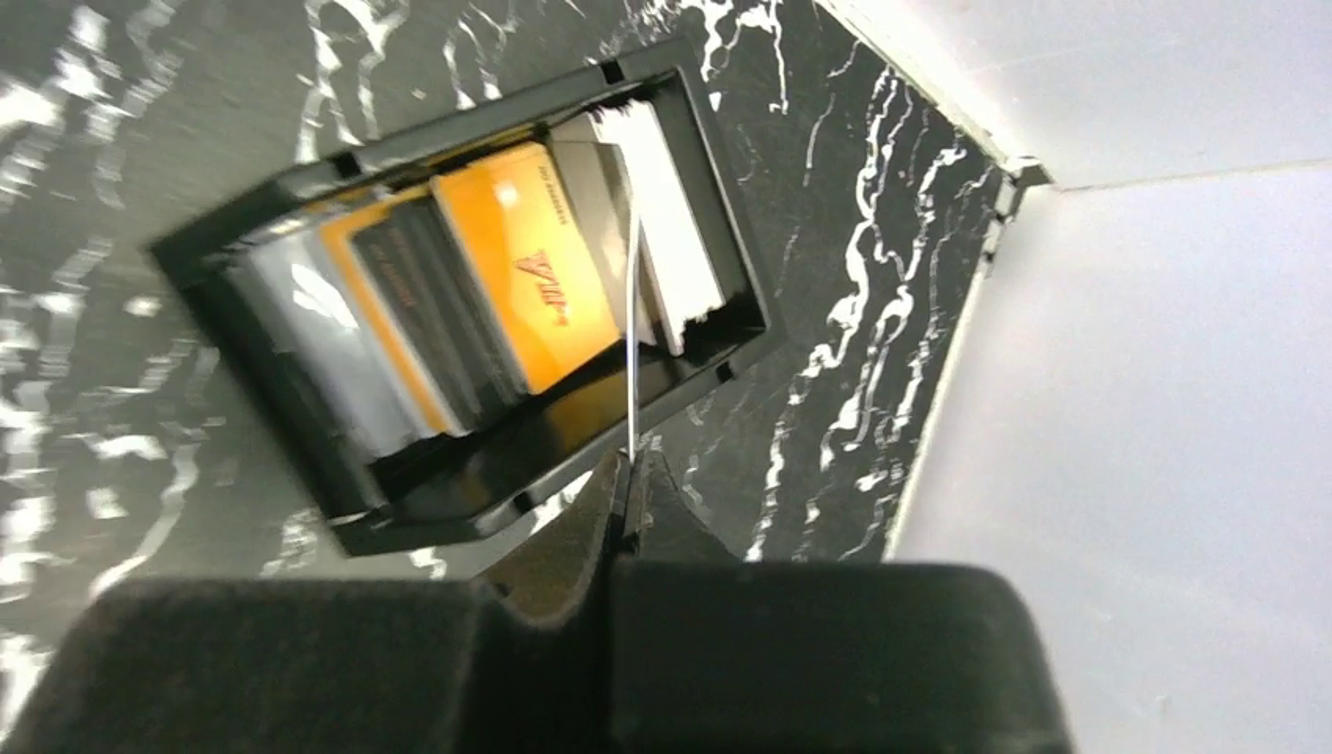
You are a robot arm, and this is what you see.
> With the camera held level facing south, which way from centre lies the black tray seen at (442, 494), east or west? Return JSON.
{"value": "east"}
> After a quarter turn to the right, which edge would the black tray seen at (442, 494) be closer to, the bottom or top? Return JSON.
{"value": "top"}
